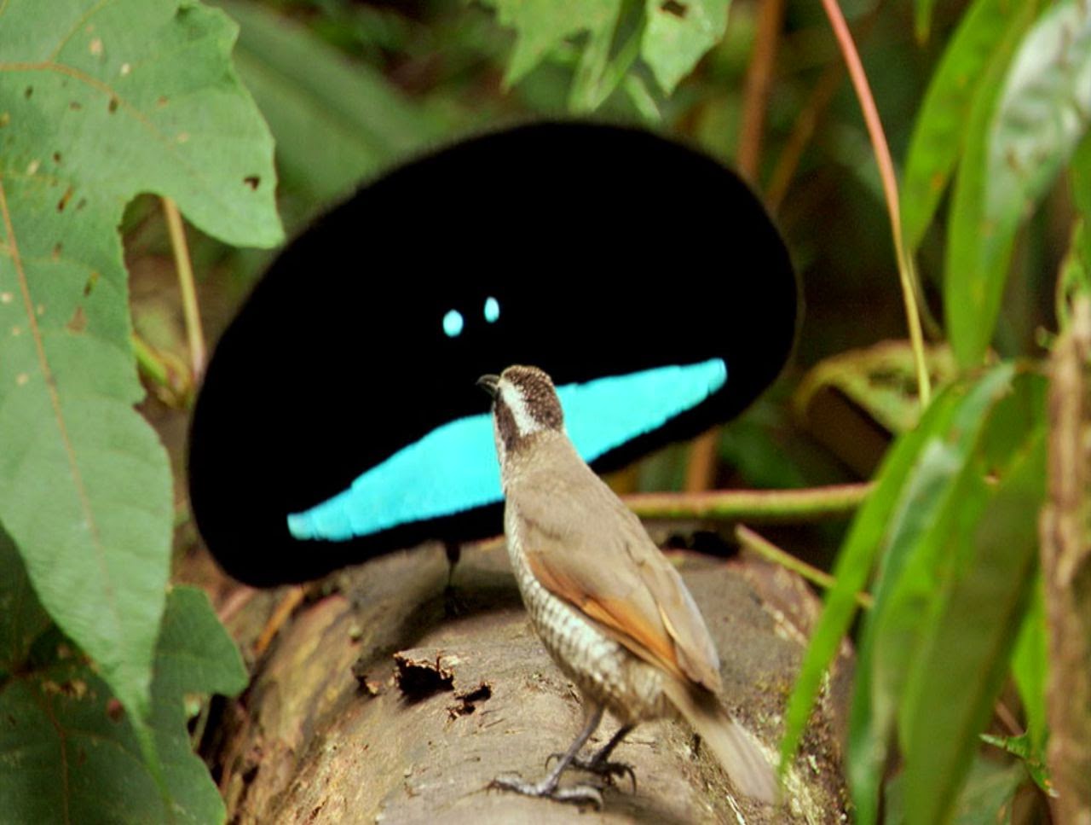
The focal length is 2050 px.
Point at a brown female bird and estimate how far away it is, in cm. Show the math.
Pixel: (603, 595)
Endpoints: (498, 376), (743, 793)
Span in pixels = √((743 - 498)² + (793 - 376)²) = 484 px
Actual span ≈ 20.8 cm
Depth = focal length · actual span / span in pixels = 2050 · 20.8 / 484 = 88.1 cm
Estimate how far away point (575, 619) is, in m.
0.879
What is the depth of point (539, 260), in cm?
102.9
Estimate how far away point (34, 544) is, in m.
0.790
